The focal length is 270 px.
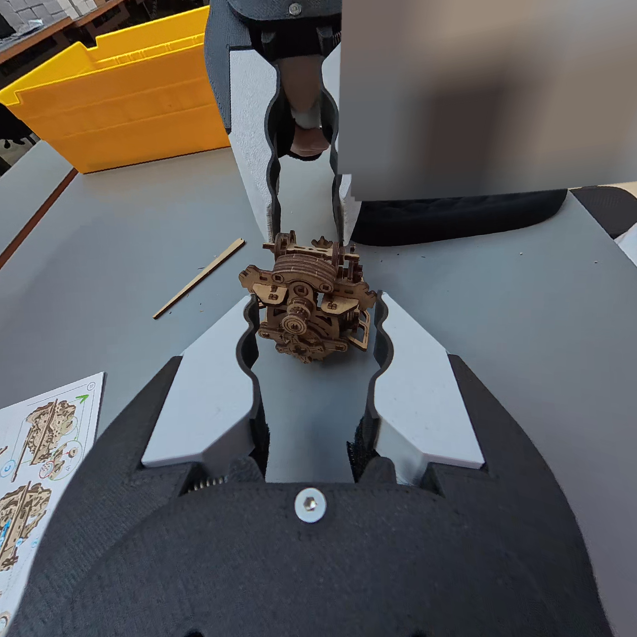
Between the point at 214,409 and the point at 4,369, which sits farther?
the point at 4,369

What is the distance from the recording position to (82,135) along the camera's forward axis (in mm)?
354

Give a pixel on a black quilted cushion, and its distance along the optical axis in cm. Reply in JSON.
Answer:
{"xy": [455, 217], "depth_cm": 20.4}

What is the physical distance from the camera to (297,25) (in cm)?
13.7

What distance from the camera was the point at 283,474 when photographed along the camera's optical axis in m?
0.148

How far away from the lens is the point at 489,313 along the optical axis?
6.94 inches

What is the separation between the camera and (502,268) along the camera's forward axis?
193mm

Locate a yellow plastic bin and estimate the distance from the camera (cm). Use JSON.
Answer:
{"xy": [116, 103], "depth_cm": 32.1}

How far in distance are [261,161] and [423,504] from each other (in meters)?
0.155

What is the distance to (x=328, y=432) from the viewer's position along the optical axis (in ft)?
0.509

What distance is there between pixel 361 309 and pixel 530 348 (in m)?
0.106

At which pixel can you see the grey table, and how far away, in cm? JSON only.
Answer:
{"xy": [120, 241], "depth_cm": 29.5}

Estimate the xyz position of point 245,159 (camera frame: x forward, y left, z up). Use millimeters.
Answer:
(140, 38, 83)

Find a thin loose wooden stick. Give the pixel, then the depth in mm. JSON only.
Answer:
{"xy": [199, 278], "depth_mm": 237}

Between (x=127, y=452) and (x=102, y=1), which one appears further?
(x=102, y=1)

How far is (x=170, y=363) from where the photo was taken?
0.290ft

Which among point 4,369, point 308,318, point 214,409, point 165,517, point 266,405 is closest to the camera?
point 165,517

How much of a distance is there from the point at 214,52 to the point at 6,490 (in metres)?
0.287

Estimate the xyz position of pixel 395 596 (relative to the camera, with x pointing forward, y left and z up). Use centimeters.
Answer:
(4.0, -1.1, -4.1)

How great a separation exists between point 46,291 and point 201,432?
1.062 ft

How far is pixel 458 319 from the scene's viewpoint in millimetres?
178
